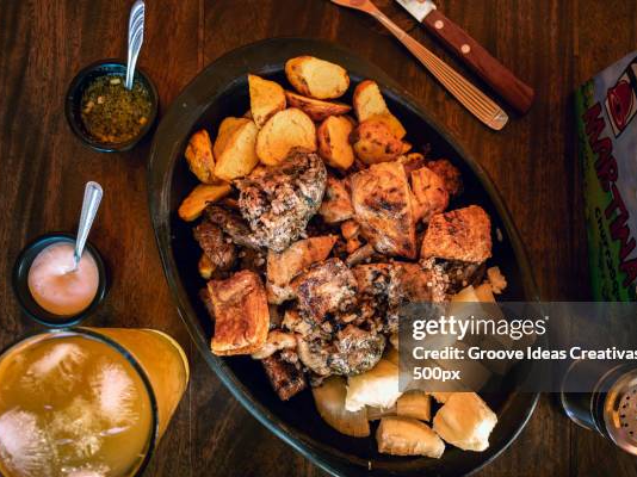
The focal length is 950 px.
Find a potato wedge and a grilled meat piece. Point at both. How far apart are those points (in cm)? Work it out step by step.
Potato wedge: at (316, 106), depth ≈ 72.3 cm
Grilled meat piece: at (283, 199), depth ≈ 67.7 cm
Offset in the image plane ≈ 7.7 cm
Depth offset = 72.3 - 67.7 = 4.6 cm
Distance = sqrt(offset in the image plane^2 + depth offset^2) = sqrt(7.7^2 + 4.6^2) = 9.0 cm
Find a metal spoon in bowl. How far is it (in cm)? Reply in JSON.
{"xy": [86, 220], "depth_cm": 72.0}
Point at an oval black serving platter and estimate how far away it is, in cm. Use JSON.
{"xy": [248, 371], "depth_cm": 71.8}
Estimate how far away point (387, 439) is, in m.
0.701
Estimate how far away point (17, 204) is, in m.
0.784
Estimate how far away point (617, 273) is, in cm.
75.5
